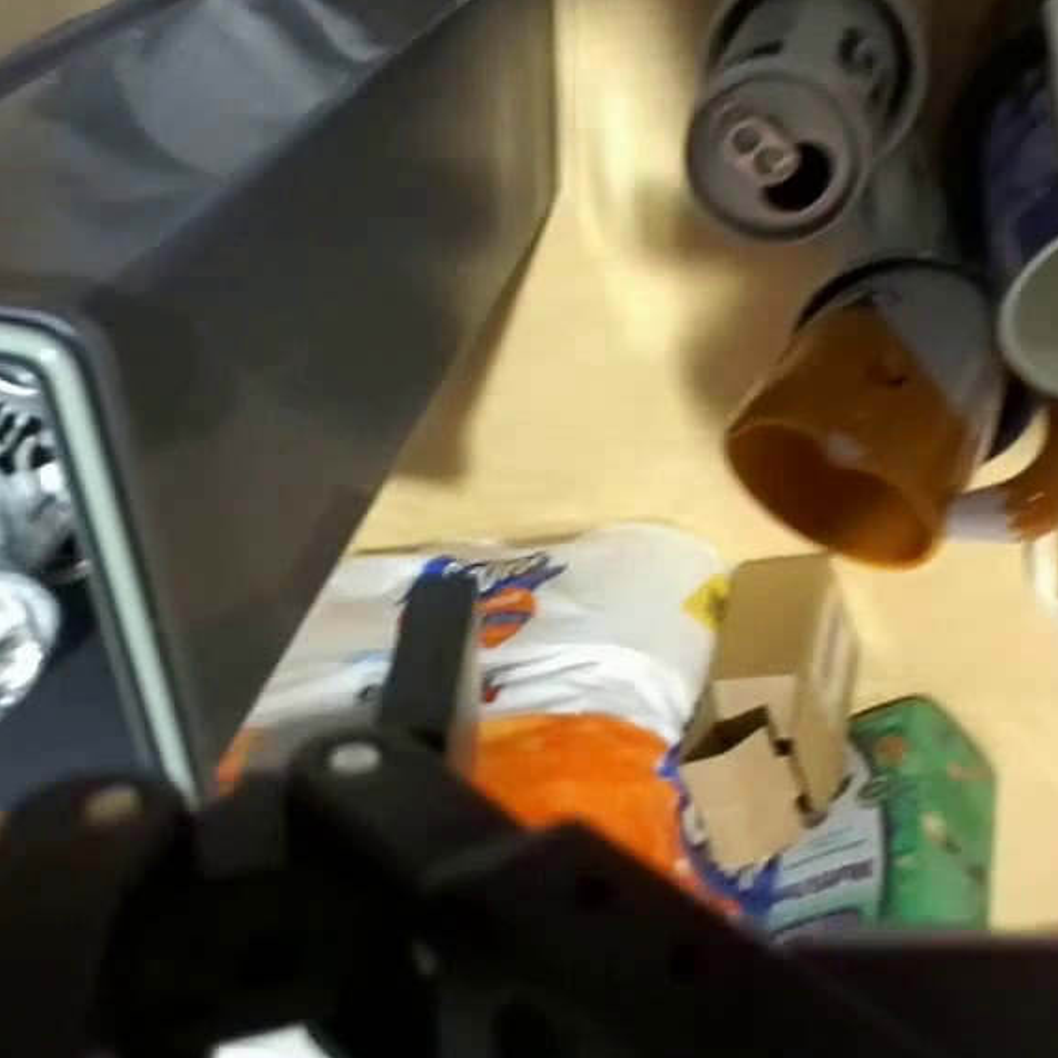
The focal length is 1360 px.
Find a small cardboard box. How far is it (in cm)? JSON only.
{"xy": [769, 732], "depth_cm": 59.2}
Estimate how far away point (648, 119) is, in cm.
56.8
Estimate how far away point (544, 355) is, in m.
0.650
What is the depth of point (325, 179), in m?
0.351
